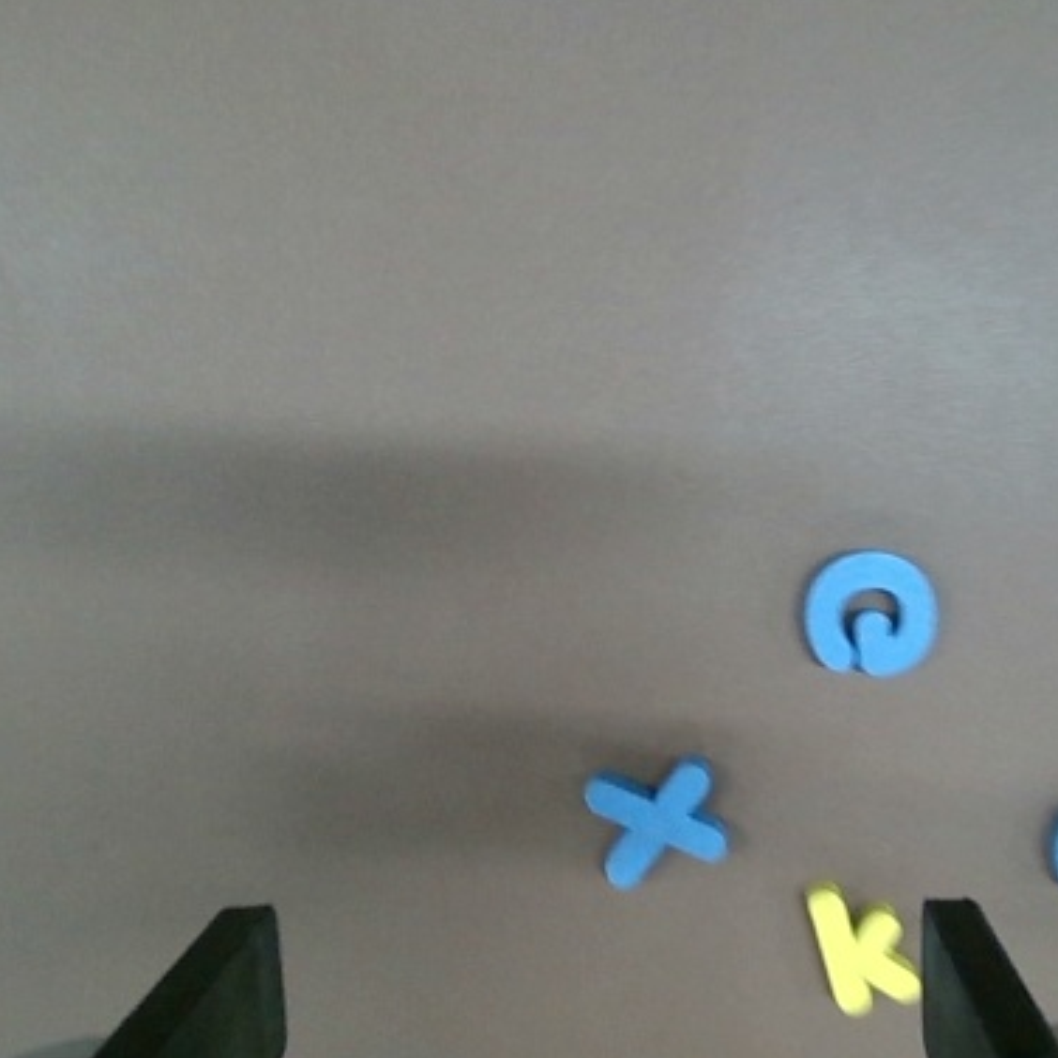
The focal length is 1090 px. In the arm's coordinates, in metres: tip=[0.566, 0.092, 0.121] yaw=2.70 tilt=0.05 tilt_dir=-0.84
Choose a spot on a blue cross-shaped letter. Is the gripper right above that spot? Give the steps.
Blue cross-shaped letter: at (659, 817)
Going straight down, the gripper lands at: (648, 716)
Error right in the image ≈ 0.003 m
Error up in the image ≈ -0.024 m
Image right, in the arm's axes = (cos(yaw), sin(yaw)) = (cos(2.70), sin(2.70)) = (-0.904, 0.427)
Image up, in the arm's axes = (-sin(yaw), cos(yaw)) = (-0.427, -0.904)
Move = error right · image right + error up · image up = 0.003 · (-0.904, 0.427) + (-0.024) · (-0.427, -0.904) = (0.008, 0.023) m
Target = tip + move = (0.566, 0.092) + (0.008, 0.023) = (0.574, 0.115) m
Distance to move = √(0.008² + 0.023²) = 0.024 m
Lined up (within 0.02 m)? 0.024 ≥ 0.02, so no
